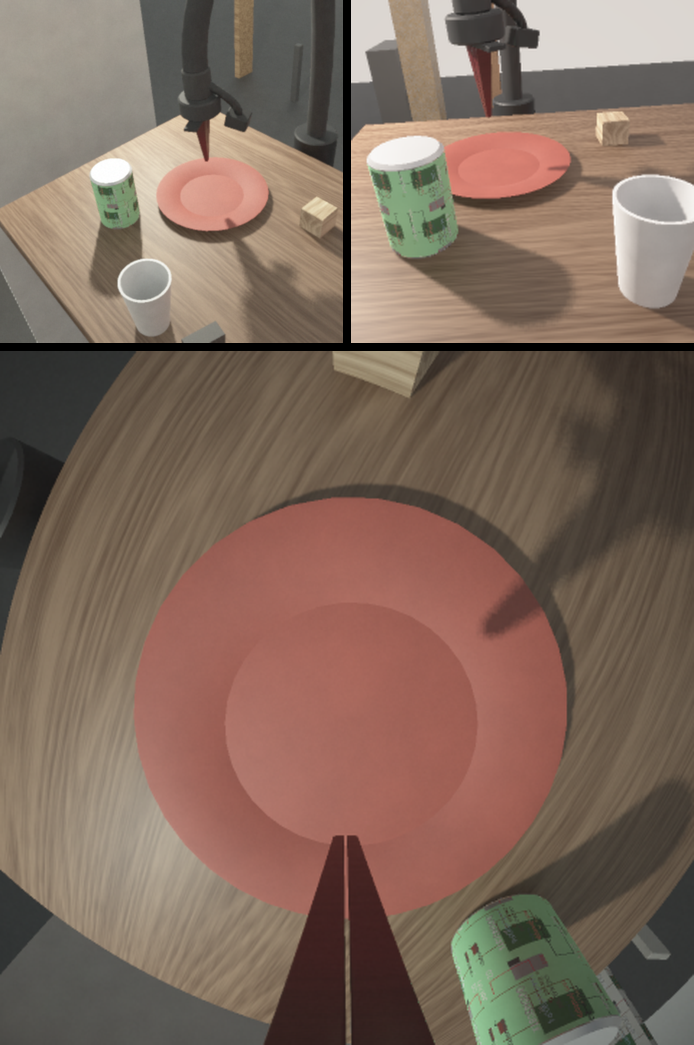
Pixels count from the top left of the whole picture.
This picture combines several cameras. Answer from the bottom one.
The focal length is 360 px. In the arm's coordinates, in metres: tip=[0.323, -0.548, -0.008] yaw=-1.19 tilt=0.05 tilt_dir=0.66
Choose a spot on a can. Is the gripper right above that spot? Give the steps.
Can: at (529, 977)
Going straight down, the gripper lands at: (346, 750)
Gap right in the picture ≈ 0.089 m
Gap up in the picture ≈ -0.105 m
Picture right, in the arm's axes = (cos(yaw), sin(yaw)) = (cos(-1.19), sin(-1.19)) = (0.372, -0.928)
Picture up, in the arm's axes = (-sin(yaw), cos(yaw)) = (0.928, 0.372)
Move = gap right × picture right + gap up × picture up = 0.089 × (0.372, -0.928) + (-0.105) × (0.928, 0.372) = (-0.064, -0.122) m
Target = tip + move = (0.323, -0.548) + (-0.064, -0.122) = (0.259, -0.670) m
Distance to move = √((-0.064)² + (-0.122)²) = 0.138 m
Lined up (within 0.02 m)? 0.138 ≥ 0.02, so no
